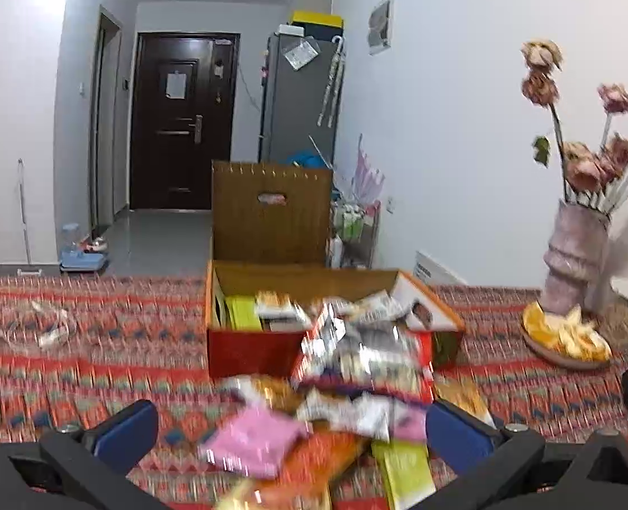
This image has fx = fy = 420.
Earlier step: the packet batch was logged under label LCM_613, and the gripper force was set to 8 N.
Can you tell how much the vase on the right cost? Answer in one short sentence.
No, I can't tell the vase's price from a photo.

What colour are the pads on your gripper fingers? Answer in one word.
Blue

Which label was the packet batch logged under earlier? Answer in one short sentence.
The packet batch was logged under label LCM_613.

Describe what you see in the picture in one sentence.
An open cardboard box and a pile of colourful packets sit on a patterned red cloth, with a vase of dried-looking flowers to the right and a dark door in the background.

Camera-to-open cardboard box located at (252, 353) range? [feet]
1.4

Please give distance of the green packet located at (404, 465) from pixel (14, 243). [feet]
9.4

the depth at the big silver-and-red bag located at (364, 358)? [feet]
1.4

